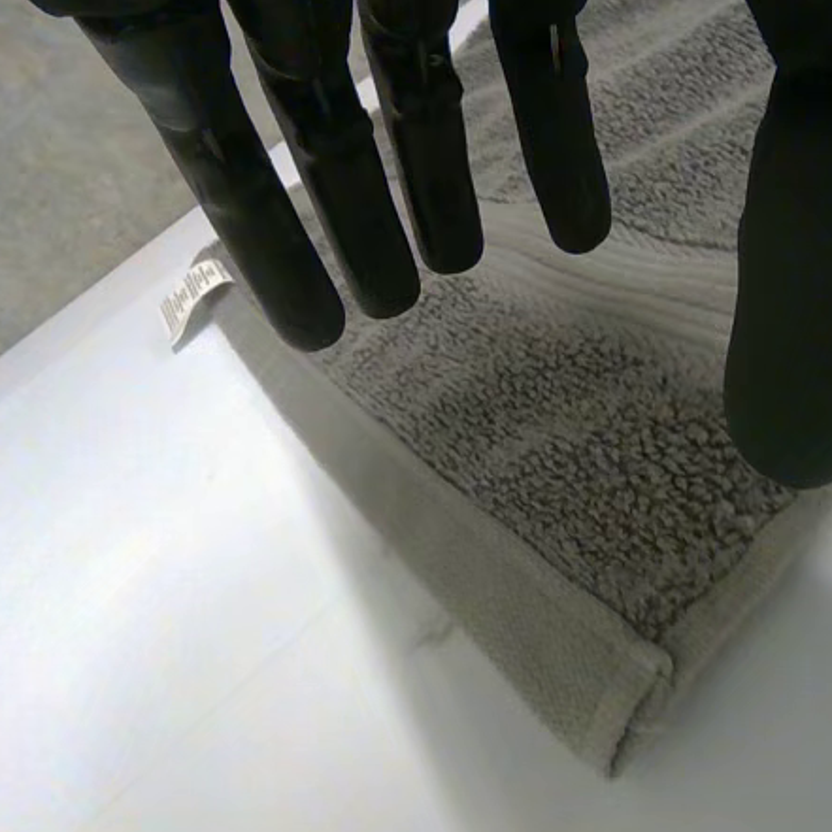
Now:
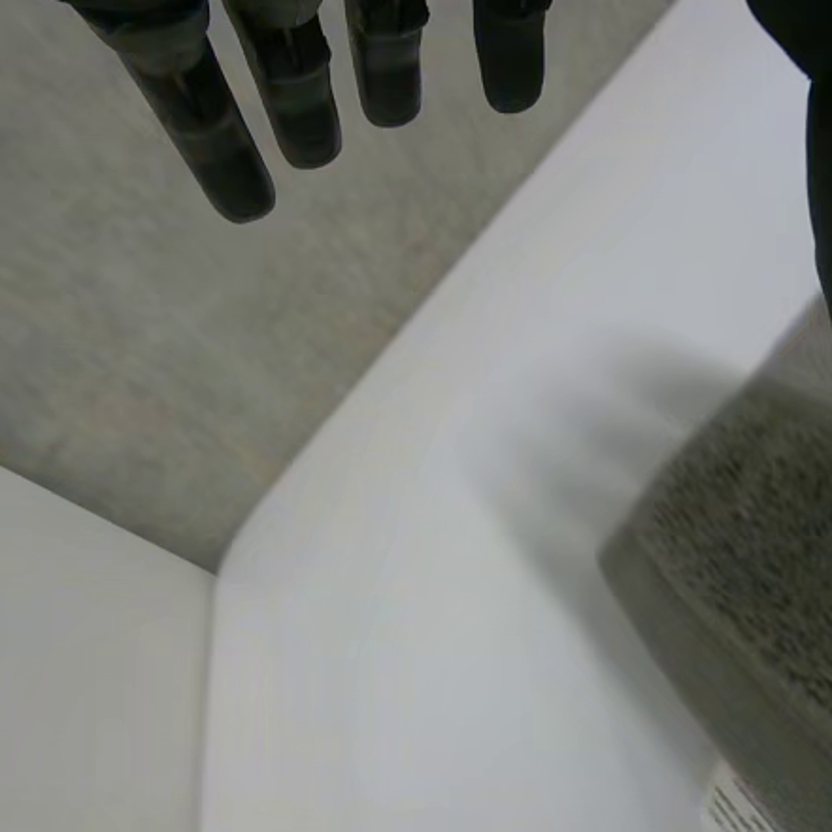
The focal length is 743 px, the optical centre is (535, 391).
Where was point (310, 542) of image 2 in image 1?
[1, 401]
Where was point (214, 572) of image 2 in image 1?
out of view
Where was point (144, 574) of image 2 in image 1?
out of view
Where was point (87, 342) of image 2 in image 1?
out of view
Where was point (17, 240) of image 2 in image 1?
out of view
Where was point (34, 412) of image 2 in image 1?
out of view
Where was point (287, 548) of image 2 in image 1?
out of view
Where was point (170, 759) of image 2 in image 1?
out of view
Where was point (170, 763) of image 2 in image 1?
out of view
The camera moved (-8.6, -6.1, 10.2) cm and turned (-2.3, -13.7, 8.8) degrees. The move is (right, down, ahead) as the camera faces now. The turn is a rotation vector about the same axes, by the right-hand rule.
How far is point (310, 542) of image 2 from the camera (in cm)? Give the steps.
Same point in image 1: (1, 401)
Lens distortion: small
With the camera's turn undone = (1, 401) rotated by (2.3, 13.7, -8.8) degrees = (239, 431)
Shift in y = 431 - 542 = -111 px
Pixels from centre = 431 - 391 = 40 px
Depth = (focal length · move down - pixels from centre · move ahead) / shift = (743 · (-6.1) - 40 · 10.2) / (-111) = (-4532.3 - 408) / (-111) = -4940.3 / (-111) = 44.5 cm
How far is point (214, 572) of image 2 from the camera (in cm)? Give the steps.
Same point in image 1: out of view, so can't triangulate
Estimated depth ≈ 56.4 cm
